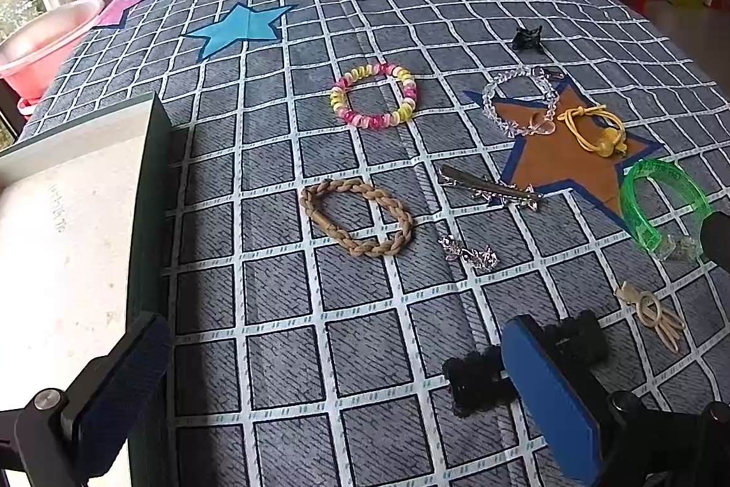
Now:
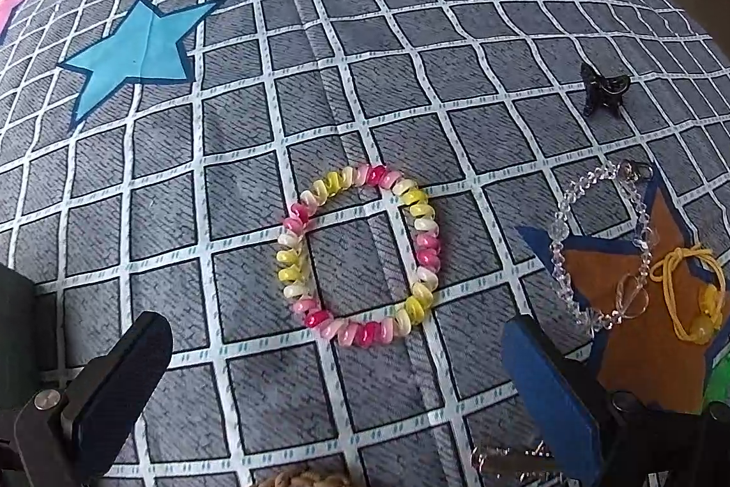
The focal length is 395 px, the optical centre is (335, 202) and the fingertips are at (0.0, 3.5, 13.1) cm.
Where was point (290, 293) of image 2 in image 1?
[335, 107]
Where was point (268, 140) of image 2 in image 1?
[327, 60]
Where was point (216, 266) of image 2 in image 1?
[296, 104]
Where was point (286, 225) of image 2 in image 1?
[335, 85]
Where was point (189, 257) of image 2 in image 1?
[281, 102]
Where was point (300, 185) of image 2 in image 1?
[344, 73]
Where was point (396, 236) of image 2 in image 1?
[394, 92]
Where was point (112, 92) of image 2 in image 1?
[228, 45]
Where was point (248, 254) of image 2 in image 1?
[315, 99]
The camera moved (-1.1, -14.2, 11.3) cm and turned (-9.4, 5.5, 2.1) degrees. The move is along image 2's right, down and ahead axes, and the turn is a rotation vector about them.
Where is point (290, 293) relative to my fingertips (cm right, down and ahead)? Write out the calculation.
Match in image 1: (335, 107)
Lens distortion: small
With the camera's turn undone = (335, 107) rotated by (9.4, -5.5, -2.1) degrees = (291, 35)
Parallax in y = 35 - 293 = -258 px
Pixels from centre = 35 - 202 = -167 px
Depth = (focal length * move down - pixels from centre * move ahead) / parallax = (395 * (-14.2) - (-167) * 11.3) / (-258) = (-5609 - (-1887.1)) / (-258) = -3721.9 / (-258) = 14.4 cm
Right of the camera = (x - centre x) * depth / focal length = (290 - 335) * 14.4 / 395 = -1.6 cm
Down from the camera = (y - centre y) * depth / focal length = (293 - 202) * 14.4 / 395 = 3.3 cm
From the fingertips = (right, down, depth) - fingertips = (-1.6, 3.3, 14.4) - (0.0, 3.5, 13.1) = (-1.6, -0.2, 1.3) cm
Between the fingers? maybe
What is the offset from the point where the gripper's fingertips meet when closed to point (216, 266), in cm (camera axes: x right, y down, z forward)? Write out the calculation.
Match in image 1: (296, 104)
Lens distortion: small
With the camera's turn undone = (296, 104) rotated by (9.4, -5.5, -2.1) degrees = (249, 32)
Parallax in y = 32 - 266 = -234 px
Pixels from centre = 32 - 202 = -170 px
Depth = (focal length * move down - pixels from centre * move ahead) / parallax = (395 * (-14.2) - (-170) * 11.3) / (-234) = (-5609 - (-1921)) / (-234) = -3688 / (-234) = 15.8 cm
Right of the camera ~ -5.0 cm
Down from the camera ~ 2.6 cm
From the fingertips = (right, down, depth) - fingertips = (-5.0, 2.6, 15.8) - (0.0, 3.5, 13.1) = (-5.0, -0.9, 2.7) cm
Between the fingers? no
